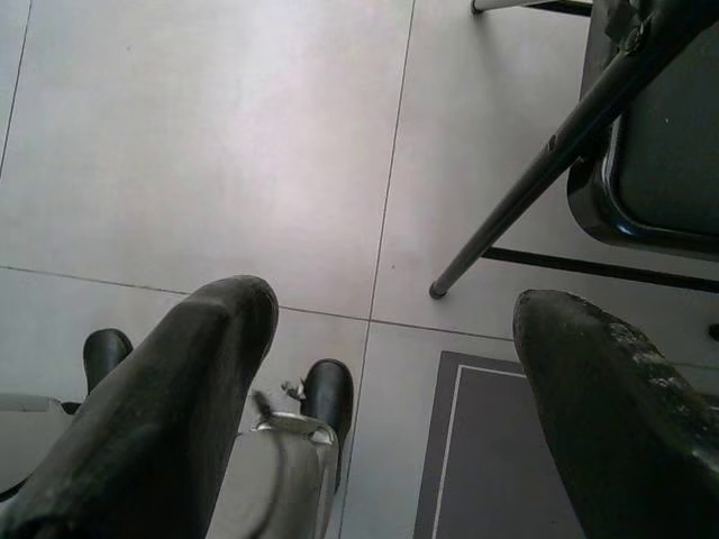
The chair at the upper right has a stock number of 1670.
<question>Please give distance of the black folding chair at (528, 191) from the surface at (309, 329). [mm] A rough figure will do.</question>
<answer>approx. 409 millimeters</answer>
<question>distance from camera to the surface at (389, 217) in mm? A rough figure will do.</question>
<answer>approx. 657 millimeters</answer>
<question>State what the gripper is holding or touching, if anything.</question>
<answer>The gripper doesn't appear to be holding anything; its fingers are open.</answer>
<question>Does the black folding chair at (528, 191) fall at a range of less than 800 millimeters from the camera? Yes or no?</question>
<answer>yes</answer>
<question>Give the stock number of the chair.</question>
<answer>1670</answer>
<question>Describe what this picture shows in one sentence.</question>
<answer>A downward view of a light tiled floor with two dark gripper fingers in the foreground, part of a black metal-legged chair at the upper right, a dark grey mat with a pale border line, and dark rounded shoe-like tips at the lower left.</answer>
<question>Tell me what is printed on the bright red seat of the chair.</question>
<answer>The seat is black, not red.</answer>
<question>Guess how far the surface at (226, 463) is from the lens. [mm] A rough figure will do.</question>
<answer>approx. 83 millimeters</answer>
